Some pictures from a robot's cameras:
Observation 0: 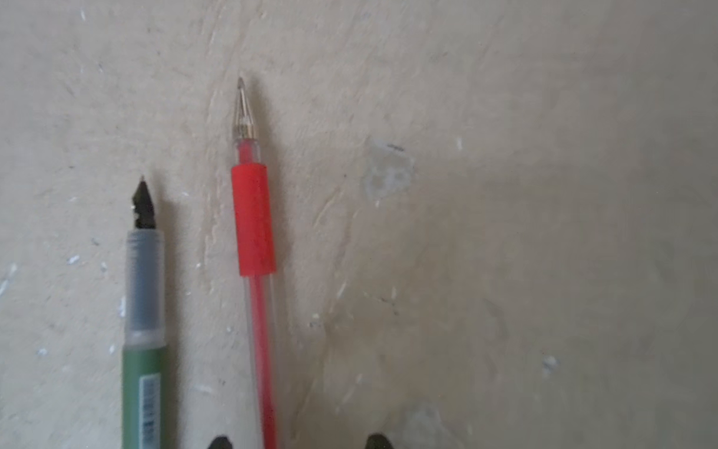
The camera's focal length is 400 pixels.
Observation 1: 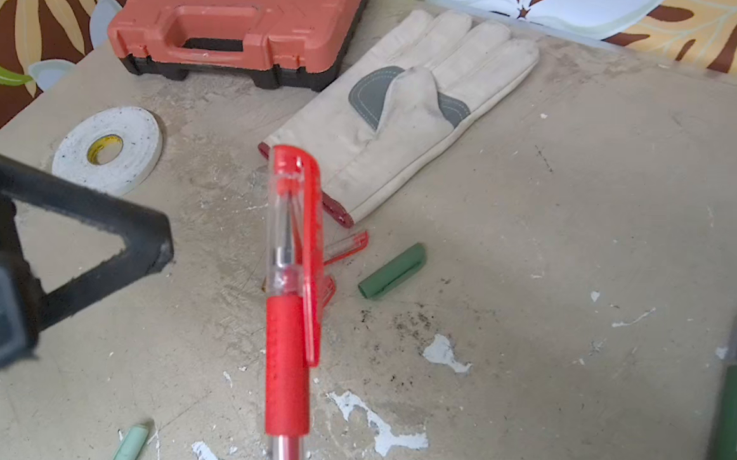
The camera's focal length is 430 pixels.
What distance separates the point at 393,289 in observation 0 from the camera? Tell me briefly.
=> Looks like 11.6 cm.
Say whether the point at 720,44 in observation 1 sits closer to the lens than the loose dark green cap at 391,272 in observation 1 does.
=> No.
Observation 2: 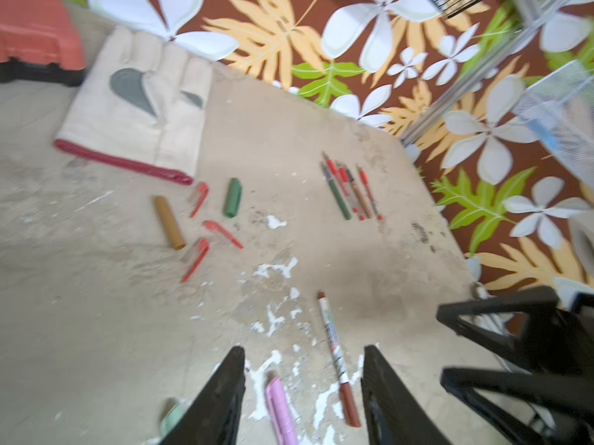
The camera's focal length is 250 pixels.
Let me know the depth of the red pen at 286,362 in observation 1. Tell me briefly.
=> Close to 9.2 cm.
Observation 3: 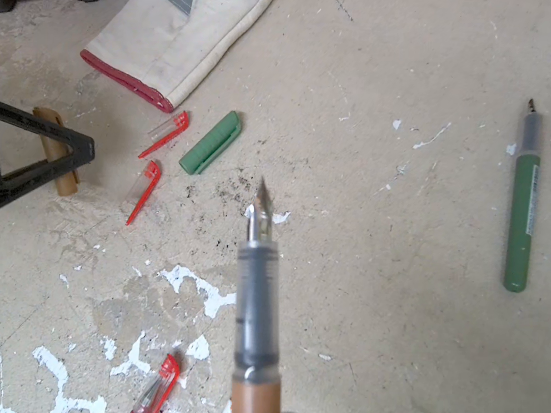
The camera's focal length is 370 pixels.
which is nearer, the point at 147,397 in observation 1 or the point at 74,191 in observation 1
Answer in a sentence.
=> The nearer one is the point at 74,191 in observation 1.
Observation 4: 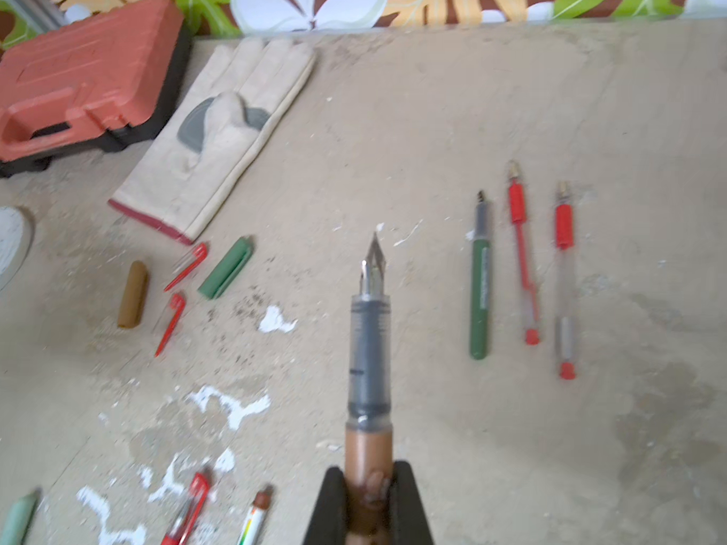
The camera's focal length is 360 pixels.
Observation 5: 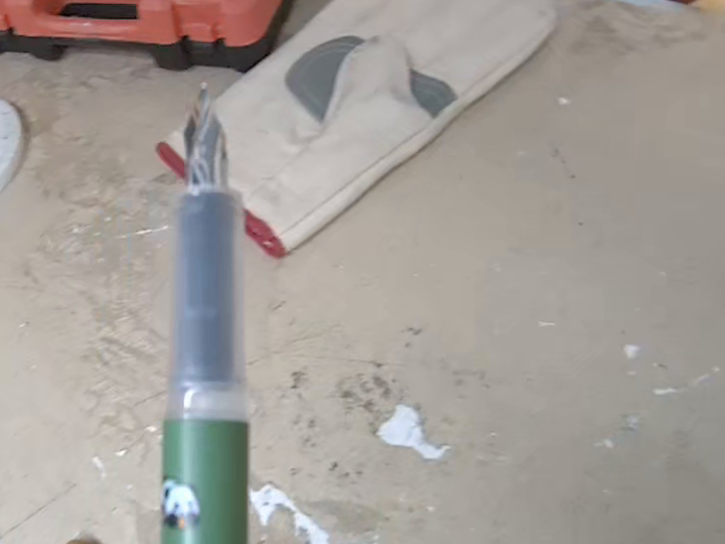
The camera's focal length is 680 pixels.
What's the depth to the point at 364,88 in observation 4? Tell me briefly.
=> 37.5 cm, roughly.
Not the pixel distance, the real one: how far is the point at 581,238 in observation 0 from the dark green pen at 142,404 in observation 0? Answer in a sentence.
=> I get 12.7 cm.
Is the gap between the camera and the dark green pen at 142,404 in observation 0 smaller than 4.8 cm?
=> No.
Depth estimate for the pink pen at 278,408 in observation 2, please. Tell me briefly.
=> 24.4 cm or so.
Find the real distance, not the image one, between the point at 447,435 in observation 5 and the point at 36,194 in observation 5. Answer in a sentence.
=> They're about 30.8 cm apart.
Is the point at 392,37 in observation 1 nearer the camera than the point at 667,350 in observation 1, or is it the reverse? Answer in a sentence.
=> The point at 667,350 in observation 1 is closer to the camera.
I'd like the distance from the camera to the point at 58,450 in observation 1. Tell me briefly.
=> Approximately 26.4 cm.
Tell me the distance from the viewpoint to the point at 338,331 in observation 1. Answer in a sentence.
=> I'd say 31.6 cm.
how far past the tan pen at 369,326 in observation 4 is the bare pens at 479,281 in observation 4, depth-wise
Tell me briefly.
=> Roughly 15.9 cm.
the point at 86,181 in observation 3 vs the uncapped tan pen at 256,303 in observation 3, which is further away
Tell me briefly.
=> Farther: the point at 86,181 in observation 3
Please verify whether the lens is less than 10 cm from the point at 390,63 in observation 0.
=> No.
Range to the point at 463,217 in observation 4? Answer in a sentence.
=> It's roughly 28.3 cm from the lens.
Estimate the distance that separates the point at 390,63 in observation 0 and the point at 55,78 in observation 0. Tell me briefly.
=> Somewhere around 10.9 cm.
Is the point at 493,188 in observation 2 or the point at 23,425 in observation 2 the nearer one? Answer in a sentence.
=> The point at 23,425 in observation 2 is nearer the lens.
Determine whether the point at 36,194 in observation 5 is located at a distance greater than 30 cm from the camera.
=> Yes.
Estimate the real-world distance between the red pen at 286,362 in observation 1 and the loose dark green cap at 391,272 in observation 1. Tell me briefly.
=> approx 24.2 cm
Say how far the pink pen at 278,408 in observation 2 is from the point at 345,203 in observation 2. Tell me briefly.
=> Around 31.2 cm, point to point.
